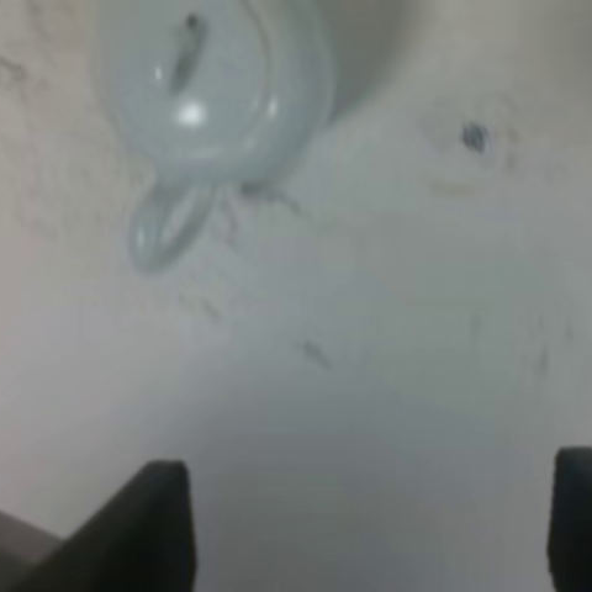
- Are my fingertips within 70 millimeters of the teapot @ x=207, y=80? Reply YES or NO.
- NO
